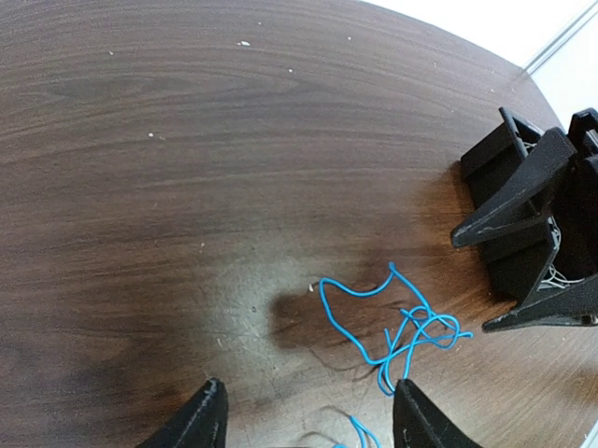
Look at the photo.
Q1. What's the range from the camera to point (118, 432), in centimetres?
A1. 12.4cm from the camera.

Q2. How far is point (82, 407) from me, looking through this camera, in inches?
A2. 4.8in or so.

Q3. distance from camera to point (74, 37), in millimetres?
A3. Roughly 202mm.

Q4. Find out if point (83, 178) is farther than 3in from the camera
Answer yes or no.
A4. yes

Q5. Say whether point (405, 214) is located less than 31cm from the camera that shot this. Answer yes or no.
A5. yes

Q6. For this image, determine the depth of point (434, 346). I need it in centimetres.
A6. I'd say 20.9cm.

